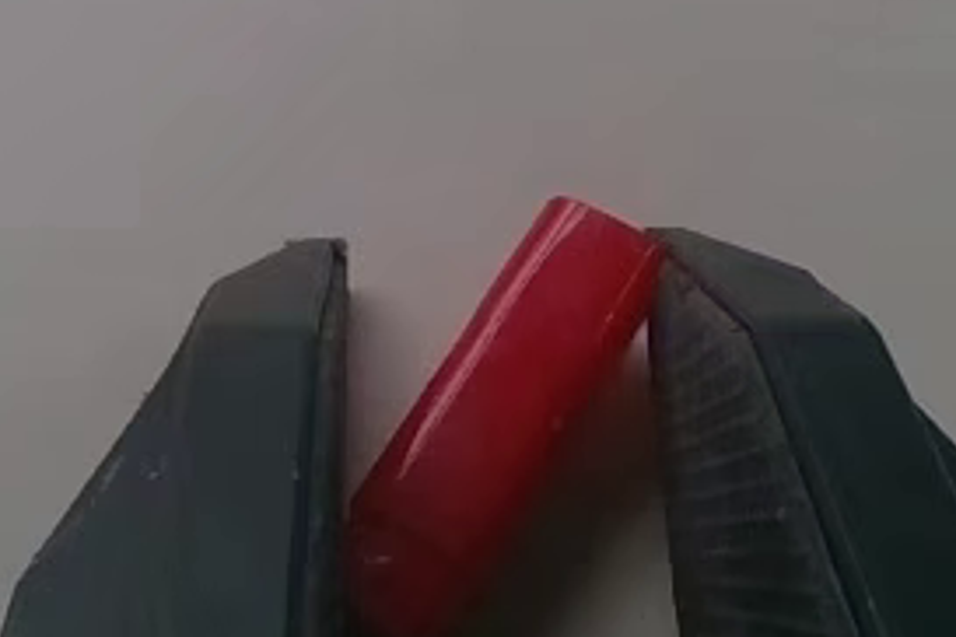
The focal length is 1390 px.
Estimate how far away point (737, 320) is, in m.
0.079
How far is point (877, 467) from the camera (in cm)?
6.8
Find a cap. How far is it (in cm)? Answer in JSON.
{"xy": [502, 414], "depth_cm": 8.9}
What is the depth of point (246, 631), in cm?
6.2
